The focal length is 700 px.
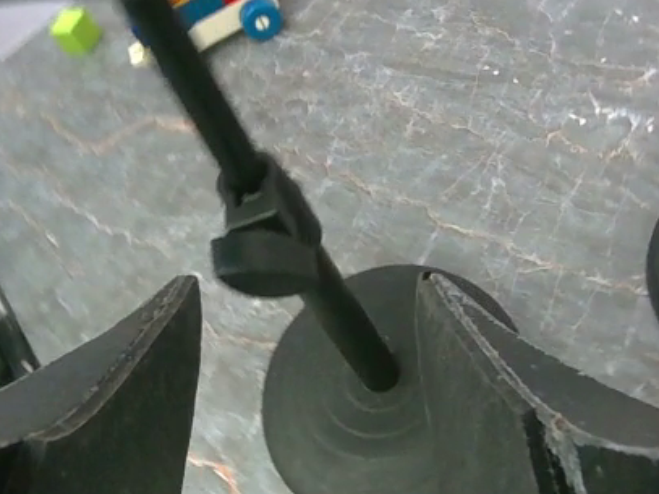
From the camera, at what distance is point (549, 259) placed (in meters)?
0.31

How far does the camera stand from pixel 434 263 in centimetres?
33.0

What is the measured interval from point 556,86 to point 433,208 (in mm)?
94

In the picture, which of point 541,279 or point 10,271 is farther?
point 10,271

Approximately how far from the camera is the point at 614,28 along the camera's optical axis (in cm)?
37.0

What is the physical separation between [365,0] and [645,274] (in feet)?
0.87

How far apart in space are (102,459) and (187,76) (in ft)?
0.34

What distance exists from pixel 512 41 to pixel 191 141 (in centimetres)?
20.3

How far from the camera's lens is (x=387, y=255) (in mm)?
341

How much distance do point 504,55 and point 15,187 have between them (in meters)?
0.34

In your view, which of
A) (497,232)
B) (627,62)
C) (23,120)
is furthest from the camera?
(23,120)

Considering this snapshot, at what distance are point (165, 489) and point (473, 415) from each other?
0.169 ft

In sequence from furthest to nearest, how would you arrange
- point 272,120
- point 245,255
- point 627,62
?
point 272,120
point 627,62
point 245,255

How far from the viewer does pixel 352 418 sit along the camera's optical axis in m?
0.28

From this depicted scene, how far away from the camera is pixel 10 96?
1.812 ft

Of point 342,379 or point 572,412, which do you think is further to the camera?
point 342,379

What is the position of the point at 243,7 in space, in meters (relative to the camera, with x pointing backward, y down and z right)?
(-0.462, -0.161, -0.058)

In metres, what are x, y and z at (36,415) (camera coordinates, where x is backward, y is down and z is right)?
(-0.076, 0.018, -0.032)

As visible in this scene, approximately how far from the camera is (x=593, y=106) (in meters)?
0.35

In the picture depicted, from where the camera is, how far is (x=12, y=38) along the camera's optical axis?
66.6cm

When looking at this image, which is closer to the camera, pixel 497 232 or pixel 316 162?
pixel 497 232

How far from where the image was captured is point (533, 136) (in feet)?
1.15

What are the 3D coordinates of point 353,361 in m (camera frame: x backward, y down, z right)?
(-0.265, 0.043, 0.009)
